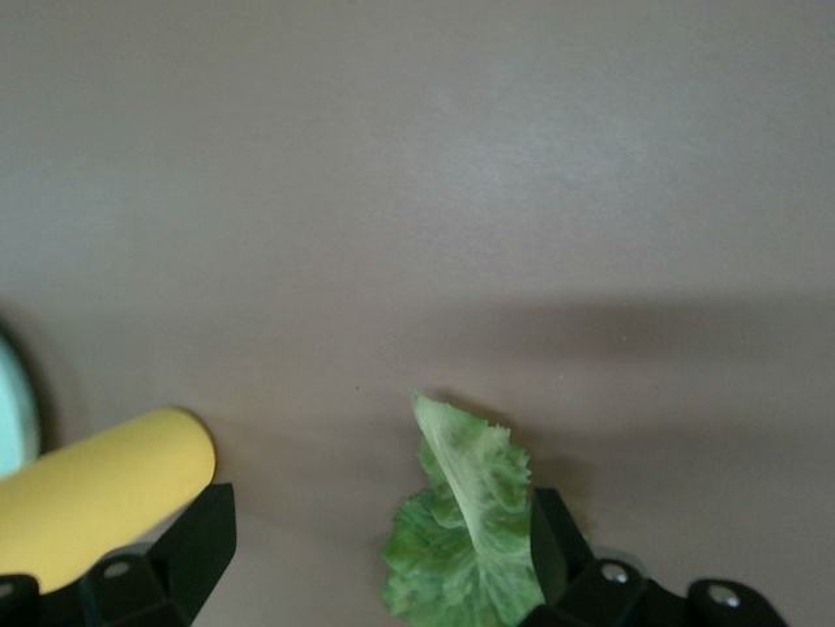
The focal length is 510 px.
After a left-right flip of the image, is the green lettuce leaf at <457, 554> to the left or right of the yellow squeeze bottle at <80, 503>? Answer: left
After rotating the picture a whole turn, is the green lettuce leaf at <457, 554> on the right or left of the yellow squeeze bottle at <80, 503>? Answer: right
